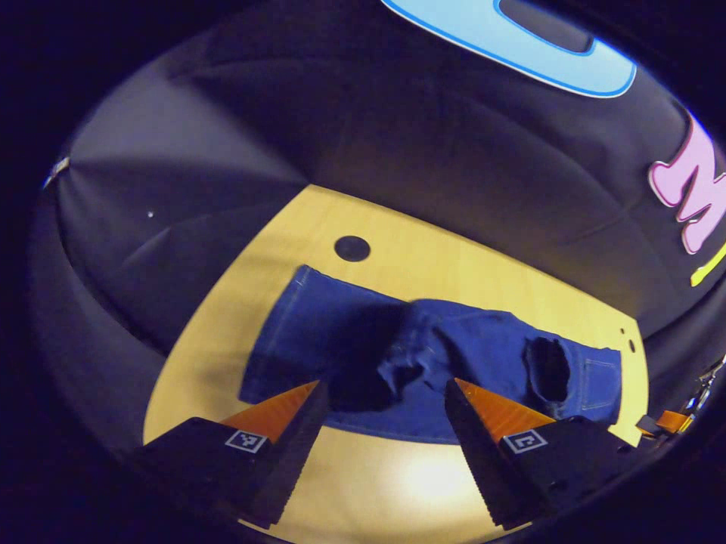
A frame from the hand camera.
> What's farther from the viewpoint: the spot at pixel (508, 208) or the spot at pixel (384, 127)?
The spot at pixel (508, 208)
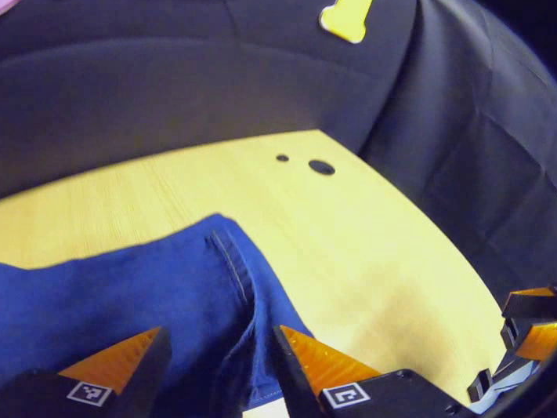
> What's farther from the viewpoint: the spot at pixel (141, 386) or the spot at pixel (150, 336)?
The spot at pixel (150, 336)
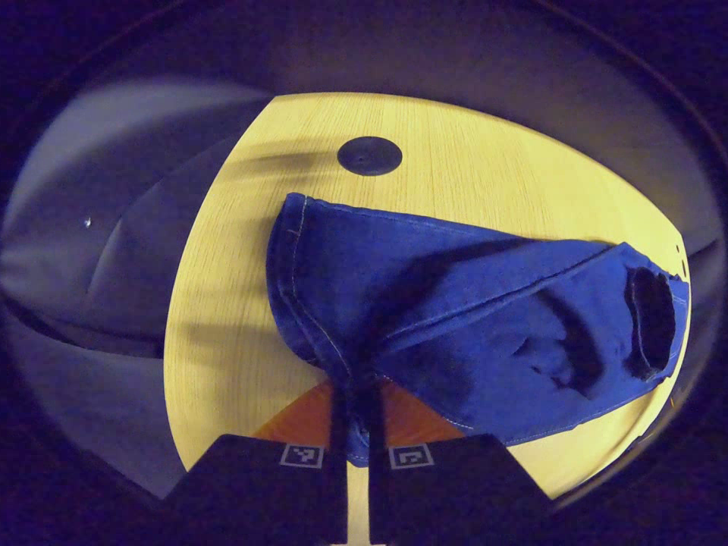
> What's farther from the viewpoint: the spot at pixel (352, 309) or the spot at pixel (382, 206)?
The spot at pixel (382, 206)
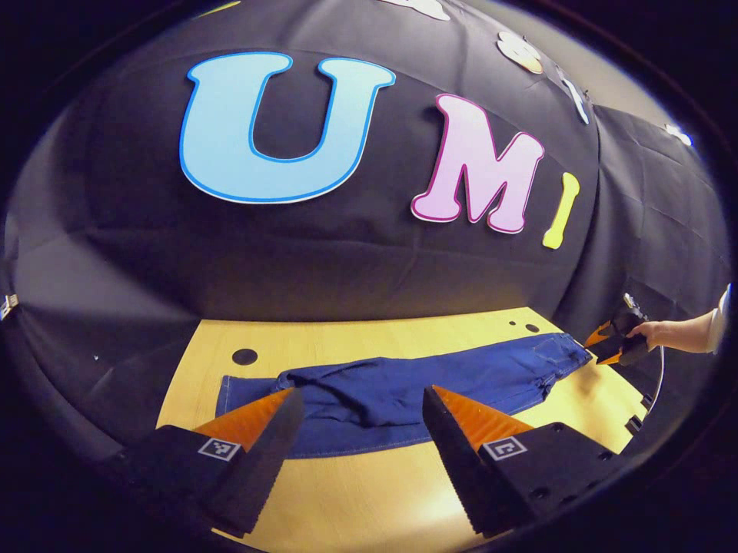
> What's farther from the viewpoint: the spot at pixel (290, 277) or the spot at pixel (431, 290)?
The spot at pixel (431, 290)
